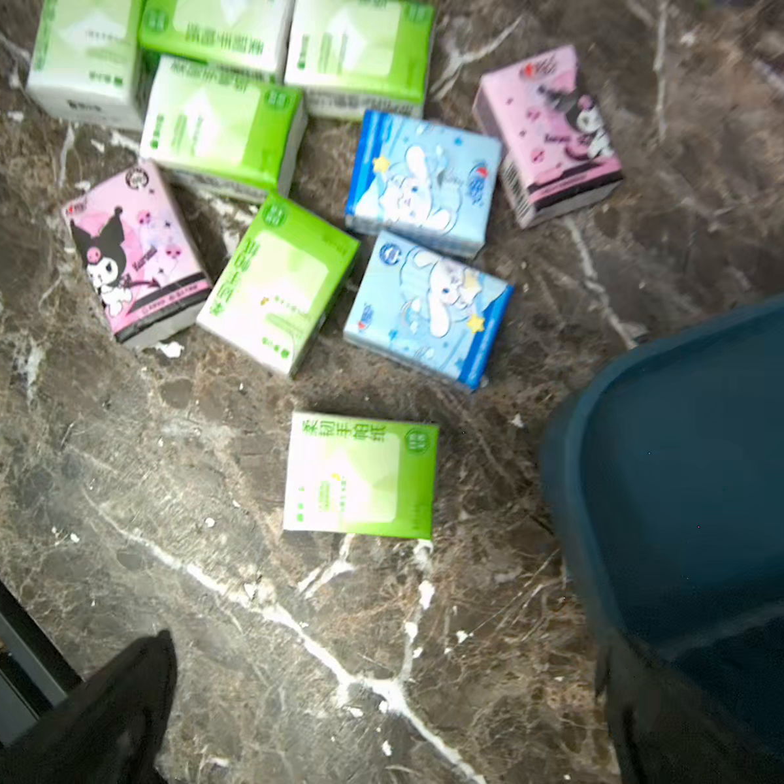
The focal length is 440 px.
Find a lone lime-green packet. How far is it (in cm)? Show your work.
Position in the image: (361, 475)
Edges: (286, 470), (434, 480)
Size in the image = √((434 - 286)² + (480 - 470)²) = 148 px
True size ≈ 7.2 cm
Distance from the camera = focal length · true size / size in the image = 440 · 7.2 / 148 = 21.4 cm
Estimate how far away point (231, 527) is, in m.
0.236
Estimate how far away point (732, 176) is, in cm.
25.7
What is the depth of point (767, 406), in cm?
24.6
